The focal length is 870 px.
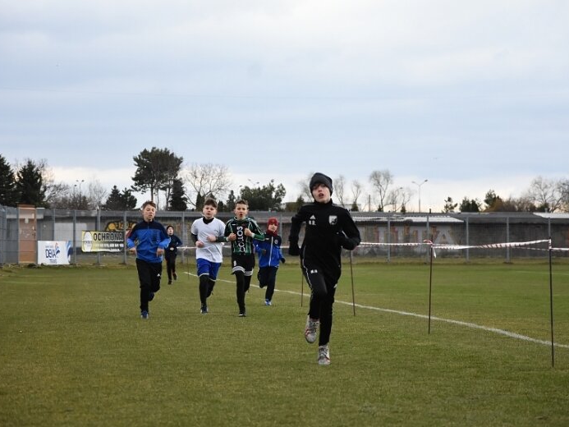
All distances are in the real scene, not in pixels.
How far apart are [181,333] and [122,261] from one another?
39.1m

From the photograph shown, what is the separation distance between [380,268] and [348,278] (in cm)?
1543

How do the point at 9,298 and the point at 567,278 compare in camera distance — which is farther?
the point at 567,278

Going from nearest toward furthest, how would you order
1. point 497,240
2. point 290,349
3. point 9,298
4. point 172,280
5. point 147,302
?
point 290,349
point 147,302
point 9,298
point 172,280
point 497,240

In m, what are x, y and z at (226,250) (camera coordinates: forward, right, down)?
(60.13, -4.05, 2.60)

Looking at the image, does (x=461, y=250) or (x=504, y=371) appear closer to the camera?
(x=504, y=371)

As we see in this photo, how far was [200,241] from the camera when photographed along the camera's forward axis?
16.4 m

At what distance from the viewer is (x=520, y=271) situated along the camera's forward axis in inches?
1724

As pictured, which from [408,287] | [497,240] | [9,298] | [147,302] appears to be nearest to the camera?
[147,302]

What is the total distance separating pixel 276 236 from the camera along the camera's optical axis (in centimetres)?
2048

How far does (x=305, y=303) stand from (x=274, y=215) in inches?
1795

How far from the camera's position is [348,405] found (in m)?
7.31

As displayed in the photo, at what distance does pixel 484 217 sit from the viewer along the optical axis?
2429 inches

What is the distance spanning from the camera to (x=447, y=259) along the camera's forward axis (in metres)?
58.6

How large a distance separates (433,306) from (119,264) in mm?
33322

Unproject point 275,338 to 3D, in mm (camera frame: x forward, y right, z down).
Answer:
(12281, -128, 1775)

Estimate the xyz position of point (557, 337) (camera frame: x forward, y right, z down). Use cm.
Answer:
(1297, 407, 184)

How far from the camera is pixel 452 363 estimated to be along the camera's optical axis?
9.82 m

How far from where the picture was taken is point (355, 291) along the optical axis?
25378 mm

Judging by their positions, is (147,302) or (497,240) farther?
(497,240)

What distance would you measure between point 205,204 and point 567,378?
9.36 metres

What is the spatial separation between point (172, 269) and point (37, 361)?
21654 mm

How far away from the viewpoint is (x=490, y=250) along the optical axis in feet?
202
